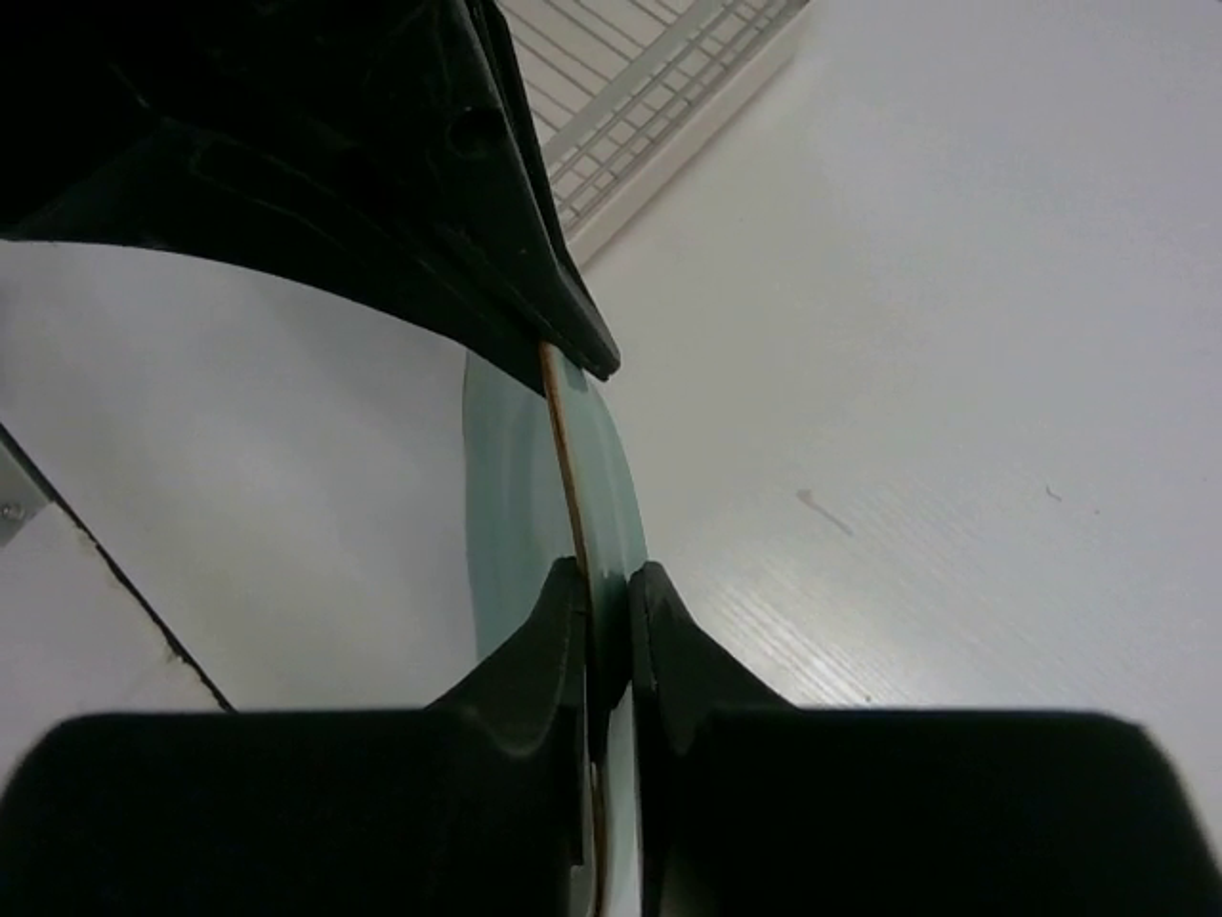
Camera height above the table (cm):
39.8
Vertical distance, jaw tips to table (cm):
24.9
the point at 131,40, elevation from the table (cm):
33.6
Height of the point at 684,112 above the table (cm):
4.6
